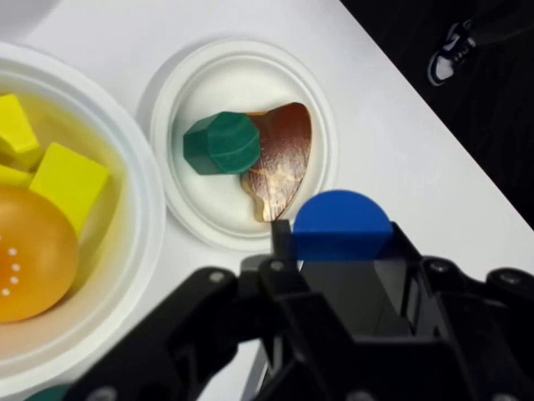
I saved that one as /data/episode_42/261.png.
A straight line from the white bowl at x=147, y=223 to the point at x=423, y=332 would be 15.0 cm long.
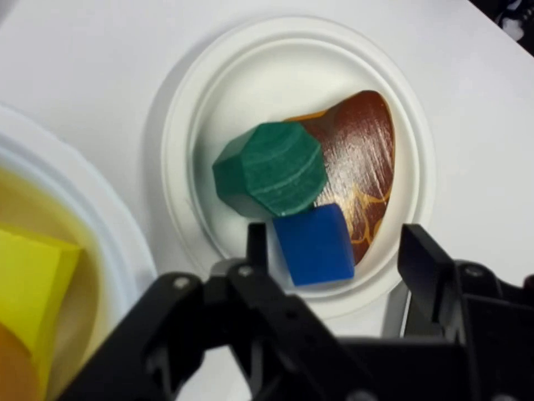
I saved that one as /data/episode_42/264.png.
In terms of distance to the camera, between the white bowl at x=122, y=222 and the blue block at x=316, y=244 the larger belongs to the blue block.
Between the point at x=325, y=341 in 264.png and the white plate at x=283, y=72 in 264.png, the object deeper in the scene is the white plate at x=283, y=72 in 264.png.
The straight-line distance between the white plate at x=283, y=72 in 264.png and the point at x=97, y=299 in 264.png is 13.7 cm.
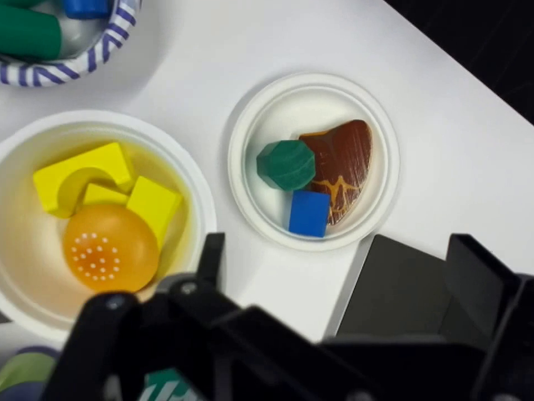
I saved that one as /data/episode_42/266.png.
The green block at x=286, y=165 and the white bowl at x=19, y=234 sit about 18.7 cm from each other.
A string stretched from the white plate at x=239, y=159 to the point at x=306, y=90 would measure 8.0 cm.
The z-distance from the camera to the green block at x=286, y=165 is 30.9 cm.
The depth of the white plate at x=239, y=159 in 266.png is 32.4 cm.
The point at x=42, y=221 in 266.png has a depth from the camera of 27.6 cm.
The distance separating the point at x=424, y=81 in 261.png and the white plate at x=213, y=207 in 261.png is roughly 146.2 cm.
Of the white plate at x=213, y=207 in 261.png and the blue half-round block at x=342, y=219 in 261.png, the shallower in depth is the blue half-round block.
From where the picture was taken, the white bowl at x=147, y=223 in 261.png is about 21.5 cm away.
